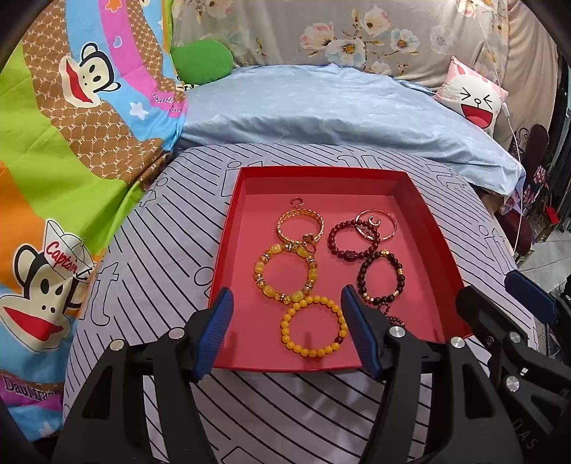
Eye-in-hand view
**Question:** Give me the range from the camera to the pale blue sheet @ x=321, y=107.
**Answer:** 50.0 centimeters

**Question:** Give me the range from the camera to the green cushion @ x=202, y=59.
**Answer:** 74.9 centimeters

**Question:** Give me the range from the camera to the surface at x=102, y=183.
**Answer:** 29.6 centimeters

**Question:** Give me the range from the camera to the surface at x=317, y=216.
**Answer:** 27.9 centimeters

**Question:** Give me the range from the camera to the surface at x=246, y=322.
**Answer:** 19.9 centimeters

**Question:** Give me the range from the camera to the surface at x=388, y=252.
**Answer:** 24.2 centimeters

